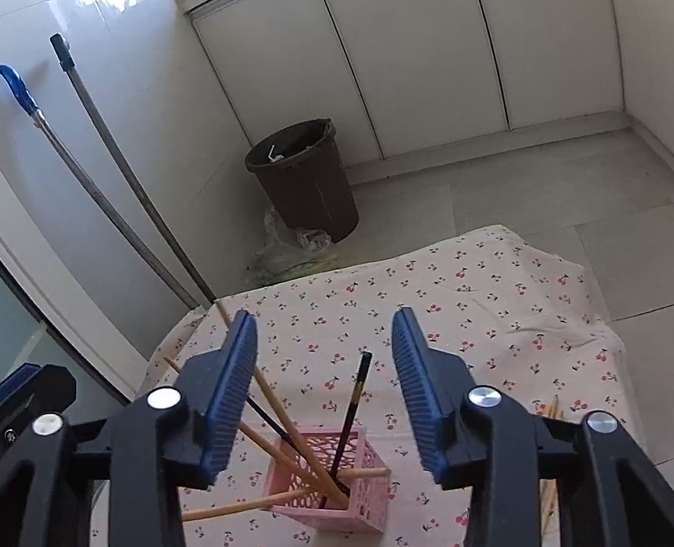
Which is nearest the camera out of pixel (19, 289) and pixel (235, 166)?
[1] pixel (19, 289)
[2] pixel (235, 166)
1

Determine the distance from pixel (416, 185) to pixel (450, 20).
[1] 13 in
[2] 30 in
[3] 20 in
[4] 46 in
3

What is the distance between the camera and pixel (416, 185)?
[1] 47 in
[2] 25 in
1

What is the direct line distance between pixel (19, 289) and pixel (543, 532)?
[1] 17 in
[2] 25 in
2

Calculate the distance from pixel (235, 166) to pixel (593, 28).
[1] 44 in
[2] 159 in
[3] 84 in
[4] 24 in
1

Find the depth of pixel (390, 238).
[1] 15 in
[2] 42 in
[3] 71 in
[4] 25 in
2

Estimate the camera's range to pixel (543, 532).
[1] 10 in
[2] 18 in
1

